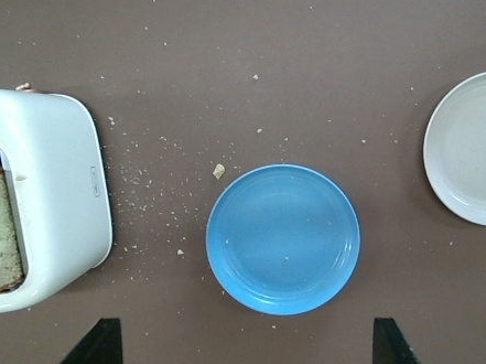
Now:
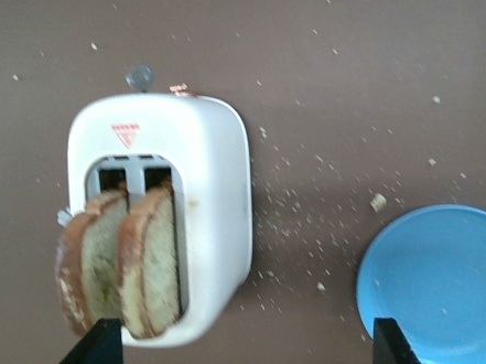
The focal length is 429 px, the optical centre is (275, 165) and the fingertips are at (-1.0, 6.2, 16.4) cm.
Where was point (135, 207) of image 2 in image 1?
out of view
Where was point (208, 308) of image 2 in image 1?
[51, 269]
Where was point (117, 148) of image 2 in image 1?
out of view
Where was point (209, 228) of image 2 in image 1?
[40, 199]
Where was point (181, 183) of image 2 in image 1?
[8, 162]
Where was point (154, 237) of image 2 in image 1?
out of view
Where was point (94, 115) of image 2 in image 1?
out of view
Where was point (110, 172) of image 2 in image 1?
out of view
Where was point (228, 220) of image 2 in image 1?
[66, 193]
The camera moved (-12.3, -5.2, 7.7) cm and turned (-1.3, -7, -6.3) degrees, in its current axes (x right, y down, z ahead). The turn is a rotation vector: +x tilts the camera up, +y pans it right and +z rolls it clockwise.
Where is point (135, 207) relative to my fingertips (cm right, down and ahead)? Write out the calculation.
Match in image 1: out of view, so can't triangulate
Depth by eye: about 31.8 cm
Right of the camera = (x - centre x) * depth / focal length = (135 - 275) * 31.8 / 429 = -10.4 cm
Down from the camera = (y - centre y) * depth / focal length = (207 - 165) * 31.8 / 429 = 3.1 cm
From the fingertips = (right, down, depth) - fingertips = (-10.4, 3.1, 31.8) - (-1.0, 6.2, 16.4) = (-9.4, -3.1, 15.4) cm
Between the fingers? no
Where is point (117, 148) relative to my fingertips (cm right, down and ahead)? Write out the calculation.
Match in image 1: out of view, so can't triangulate
Depth by eye: about 35.6 cm
Right of the camera = (x - centre x) * depth / focal length = (117 - 275) * 35.6 / 429 = -13.1 cm
Down from the camera = (y - centre y) * depth / focal length = (148 - 165) * 35.6 / 429 = -1.4 cm
From the fingertips = (right, down, depth) - fingertips = (-13.1, -1.4, 35.6) - (-1.0, 6.2, 16.4) = (-12.1, -7.6, 19.2) cm
Between the fingers? no
